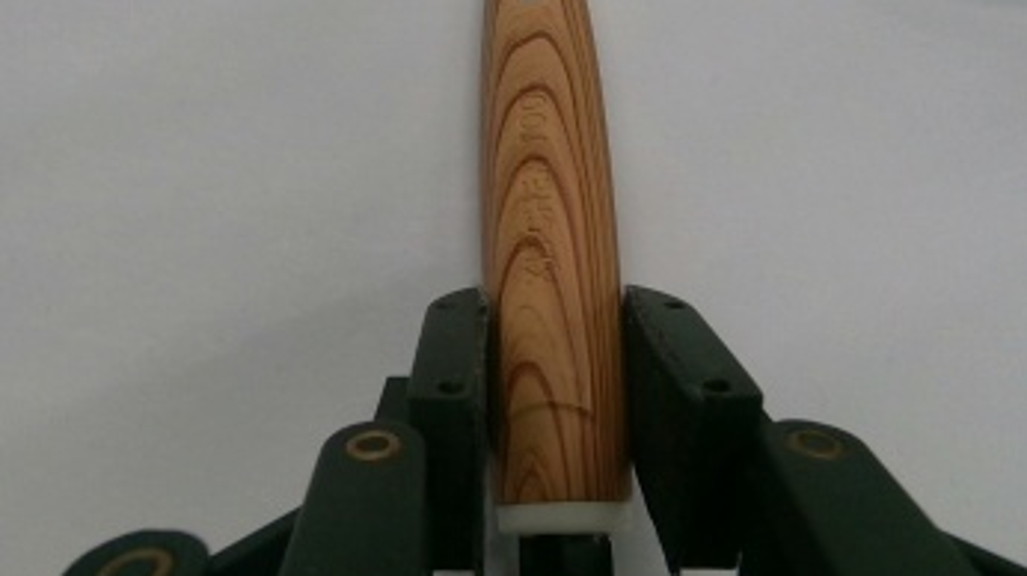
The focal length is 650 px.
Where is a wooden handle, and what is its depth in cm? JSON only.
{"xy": [550, 247], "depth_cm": 9.2}
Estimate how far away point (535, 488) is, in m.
0.08
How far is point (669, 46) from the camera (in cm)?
13.4
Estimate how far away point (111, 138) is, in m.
0.12
